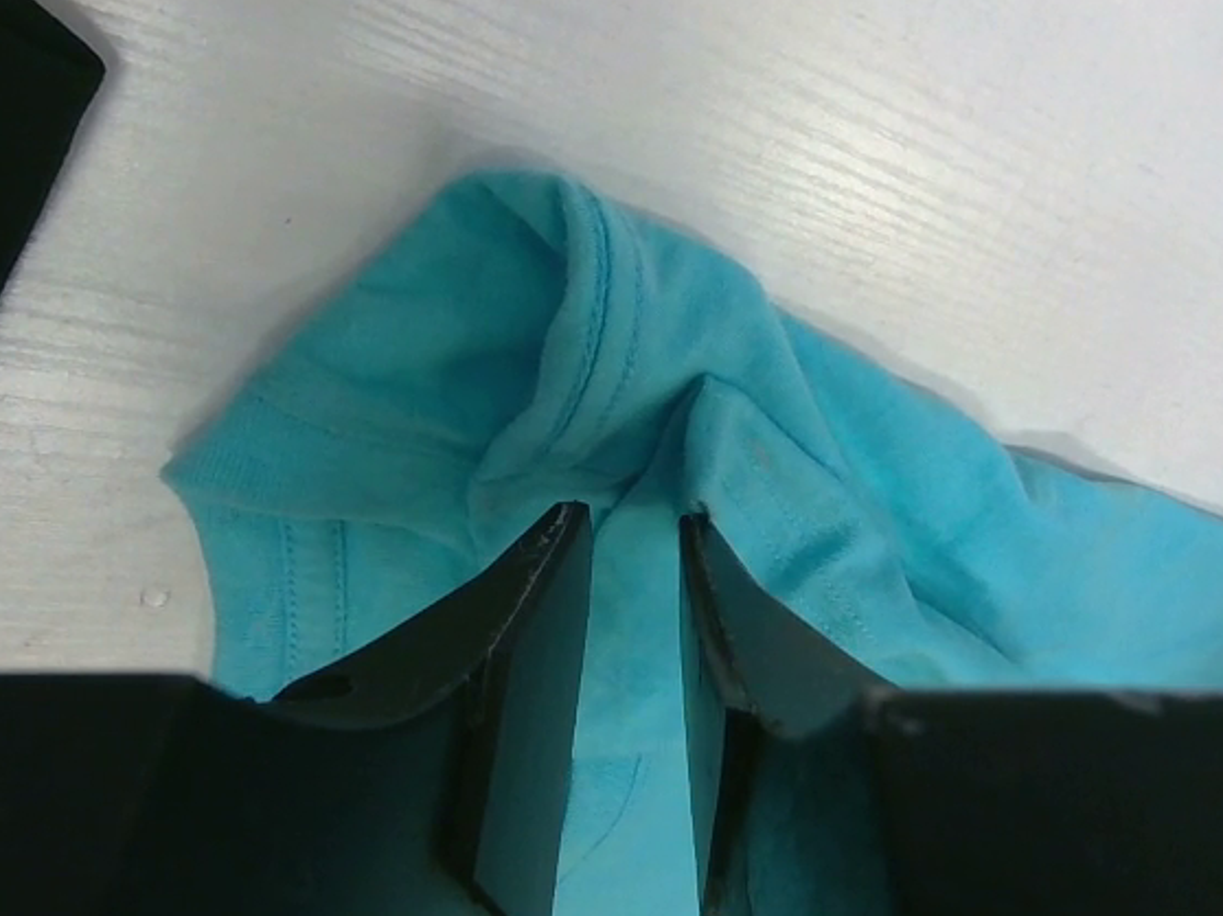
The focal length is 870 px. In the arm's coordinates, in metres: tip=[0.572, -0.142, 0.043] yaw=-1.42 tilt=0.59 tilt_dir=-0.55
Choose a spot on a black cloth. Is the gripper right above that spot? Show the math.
Black cloth: pixel (33, 79)
Going straight down, the gripper lands at: (601, 488)
Gap right in the picture ≈ -0.071 m
Gap up in the picture ≈ 0.073 m
Picture right, in the arm's axes = (cos(yaw), sin(yaw)) = (cos(-1.42), sin(-1.42)) = (0.150, -0.989)
Picture up, in the arm's axes = (-sin(yaw), cos(yaw)) = (0.989, 0.150)
Move = gap right * picture right + gap up * picture up = -0.071 * (0.150, -0.989) + 0.073 * (0.989, 0.150) = (0.062, 0.081) m
New position = tip + move = (0.572, -0.142) + (0.062, 0.081) = (0.634, -0.061) m
Distance to move = sqrt(0.062^2 + 0.081^2) = 0.102 m
Lined up (within 0.02 m)? 0.102 >= 0.02, so no
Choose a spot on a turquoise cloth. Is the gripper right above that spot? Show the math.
Turquoise cloth: pixel (544, 345)
Going straight down, the gripper lands at: (601, 488)
Gap right in the picture ≈ -0.010 m
Gap up in the picture ≈ 0.032 m
Picture right, in the arm's axes = (cos(yaw), sin(yaw)) = (cos(-1.42), sin(-1.42)) = (0.150, -0.989)
Picture up, in the arm's axes = (-sin(yaw), cos(yaw)) = (0.989, 0.150)
Move = gap right * picture right + gap up * picture up = -0.010 * (0.150, -0.989) + 0.032 * (0.989, 0.150) = (0.030, 0.015) m
New position = tip + move = (0.572, -0.142) + (0.030, 0.015) = (0.602, -0.127) m
Distance to move = sqrt(0.030^2 + 0.015^2) = 0.034 m
Lined up (within 0.02 m)? 0.034 >= 0.02, so no
